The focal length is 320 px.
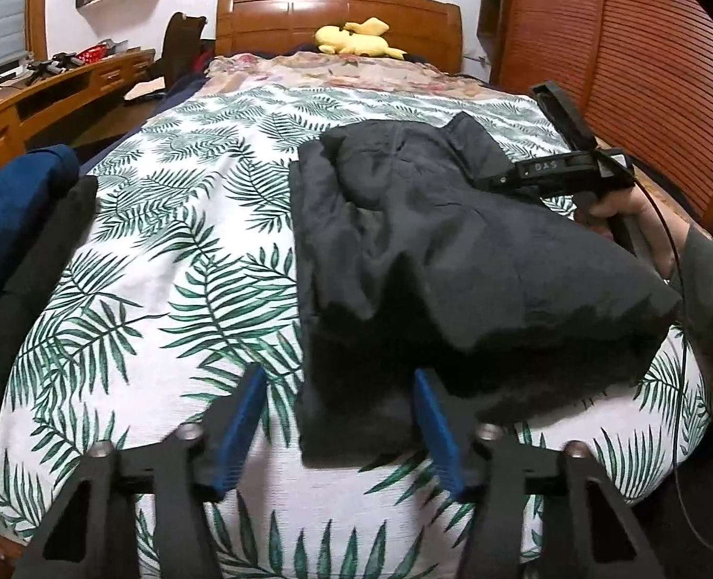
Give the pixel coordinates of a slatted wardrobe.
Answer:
[633, 72]

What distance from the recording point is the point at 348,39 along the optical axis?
122.8 cm

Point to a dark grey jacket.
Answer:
[450, 254]

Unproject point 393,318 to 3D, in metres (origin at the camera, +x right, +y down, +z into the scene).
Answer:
(0.013, 0.010, 0.111)

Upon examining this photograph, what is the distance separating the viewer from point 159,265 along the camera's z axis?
20.5 cm

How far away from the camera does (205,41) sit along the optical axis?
1.150 metres

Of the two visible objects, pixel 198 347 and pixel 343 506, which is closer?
pixel 343 506

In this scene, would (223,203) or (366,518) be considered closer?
(366,518)

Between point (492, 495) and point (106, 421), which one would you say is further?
point (106, 421)

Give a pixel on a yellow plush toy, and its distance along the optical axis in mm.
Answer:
(357, 38), 1239 mm

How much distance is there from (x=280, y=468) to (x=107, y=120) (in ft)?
4.769

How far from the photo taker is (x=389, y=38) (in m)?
1.357

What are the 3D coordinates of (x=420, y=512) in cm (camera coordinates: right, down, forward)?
(2.8, 9.3, 10.9)

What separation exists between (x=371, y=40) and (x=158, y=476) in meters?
1.768

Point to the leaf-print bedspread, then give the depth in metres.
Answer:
(179, 264), 0.213 metres

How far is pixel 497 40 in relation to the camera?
1.200 m

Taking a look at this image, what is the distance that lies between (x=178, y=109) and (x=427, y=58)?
4.778ft

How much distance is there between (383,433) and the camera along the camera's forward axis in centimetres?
11.8

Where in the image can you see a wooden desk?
(34, 103)

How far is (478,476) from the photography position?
6.4cm

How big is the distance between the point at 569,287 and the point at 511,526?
0.350 ft

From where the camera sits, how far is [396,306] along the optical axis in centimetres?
11.0
